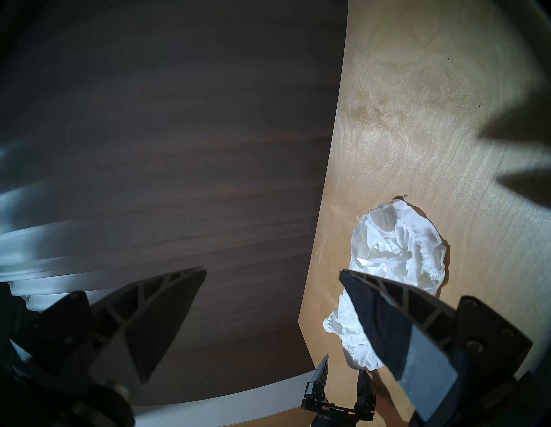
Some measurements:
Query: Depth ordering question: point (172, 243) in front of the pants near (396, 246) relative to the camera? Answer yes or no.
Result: no
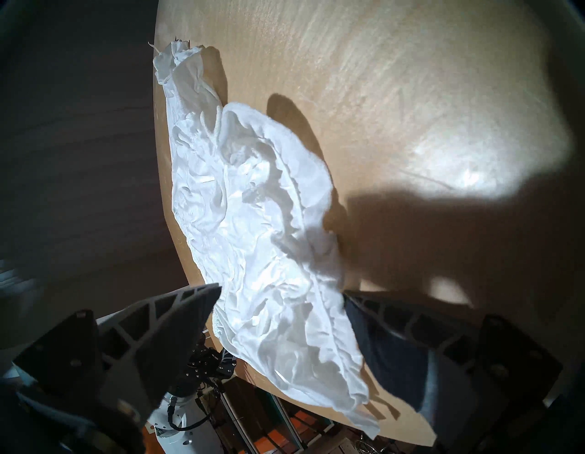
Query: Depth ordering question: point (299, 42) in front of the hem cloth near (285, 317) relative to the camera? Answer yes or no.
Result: yes
